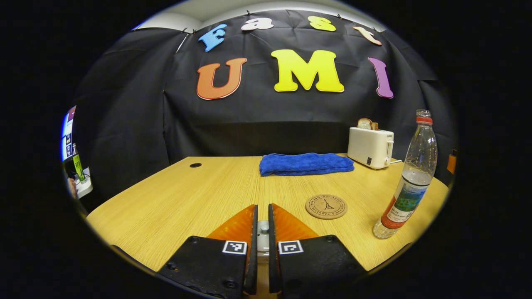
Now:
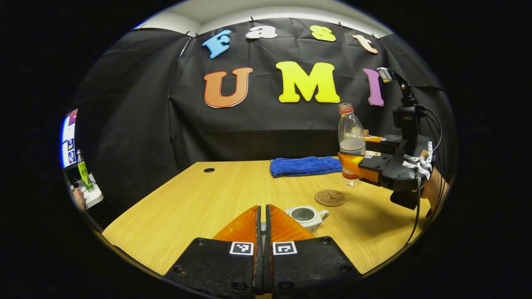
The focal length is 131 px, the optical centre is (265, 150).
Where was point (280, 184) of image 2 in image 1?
[267, 184]
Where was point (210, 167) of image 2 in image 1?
[197, 163]
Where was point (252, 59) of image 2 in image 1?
[247, 49]
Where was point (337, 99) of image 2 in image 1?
[341, 89]
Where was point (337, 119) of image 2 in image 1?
[341, 111]
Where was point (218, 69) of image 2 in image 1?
[212, 61]
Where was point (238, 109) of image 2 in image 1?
[231, 100]
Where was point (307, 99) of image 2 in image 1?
[307, 87]
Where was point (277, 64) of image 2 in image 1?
[273, 53]
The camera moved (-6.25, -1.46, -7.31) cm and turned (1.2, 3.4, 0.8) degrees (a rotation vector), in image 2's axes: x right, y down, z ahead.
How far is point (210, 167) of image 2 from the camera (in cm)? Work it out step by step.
In image 1: (197, 163)
Lens distortion: too large to triangulate
Depth ≈ 56.6 cm
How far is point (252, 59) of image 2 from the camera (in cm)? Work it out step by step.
In image 1: (247, 49)
Lens distortion: too large to triangulate
Depth ≈ 59.6 cm
